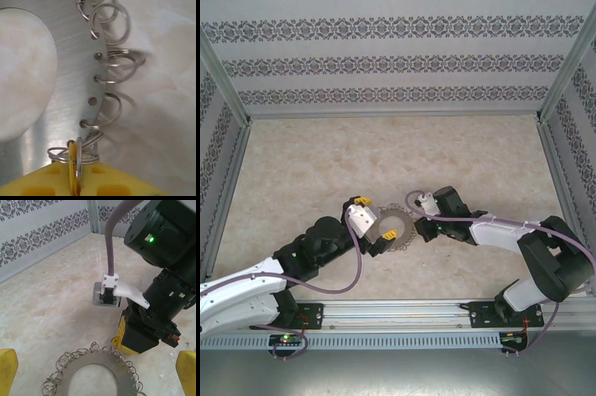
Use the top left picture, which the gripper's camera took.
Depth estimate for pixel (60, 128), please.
11.8 cm
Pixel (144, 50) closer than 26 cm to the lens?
yes
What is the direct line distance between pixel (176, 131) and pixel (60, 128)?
5.6 cm
